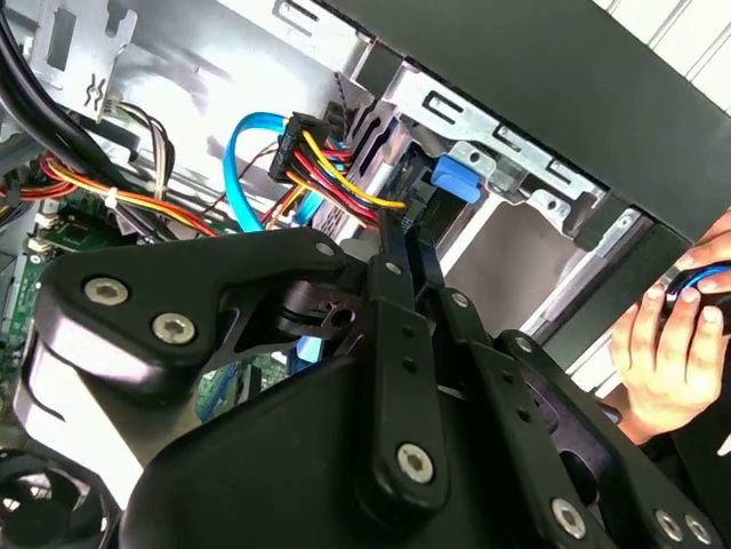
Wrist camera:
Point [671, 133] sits 0.134 m from the camera.
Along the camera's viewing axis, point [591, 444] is 0.096 m out.
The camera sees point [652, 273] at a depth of 0.160 m.
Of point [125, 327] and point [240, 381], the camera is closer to point [125, 327].
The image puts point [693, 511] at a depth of 0.085 m.
